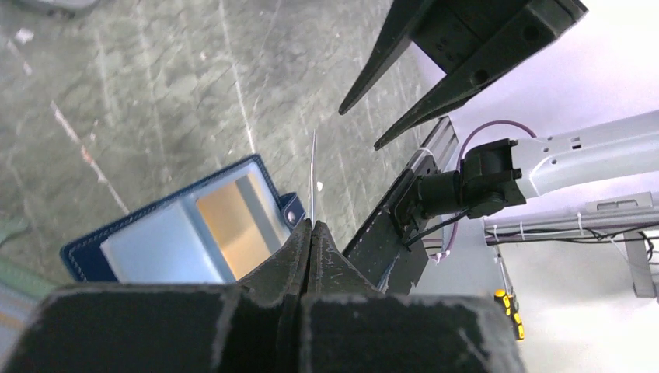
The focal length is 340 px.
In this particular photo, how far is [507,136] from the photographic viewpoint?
69.6cm

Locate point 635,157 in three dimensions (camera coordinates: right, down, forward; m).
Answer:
(0.317, -0.032, 0.343)

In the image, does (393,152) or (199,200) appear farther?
(393,152)

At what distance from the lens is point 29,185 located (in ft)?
0.559

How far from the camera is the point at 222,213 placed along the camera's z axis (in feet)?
0.782

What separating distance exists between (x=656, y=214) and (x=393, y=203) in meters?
0.548

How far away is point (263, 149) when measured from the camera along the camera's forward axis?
0.300 meters

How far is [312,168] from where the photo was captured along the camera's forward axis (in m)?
0.346

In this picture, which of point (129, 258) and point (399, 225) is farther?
point (399, 225)

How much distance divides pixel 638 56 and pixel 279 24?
1.922ft

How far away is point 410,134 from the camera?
0.560m

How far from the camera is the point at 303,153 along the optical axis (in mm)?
340

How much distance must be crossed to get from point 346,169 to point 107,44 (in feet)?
0.828

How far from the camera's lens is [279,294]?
72 millimetres

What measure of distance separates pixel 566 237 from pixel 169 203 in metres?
0.766

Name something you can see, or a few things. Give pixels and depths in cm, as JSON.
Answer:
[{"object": "card", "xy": [313, 175], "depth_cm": 34.6}]

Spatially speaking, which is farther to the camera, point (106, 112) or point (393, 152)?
point (393, 152)

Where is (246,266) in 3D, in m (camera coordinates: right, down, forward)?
(-0.060, 0.057, 0.246)
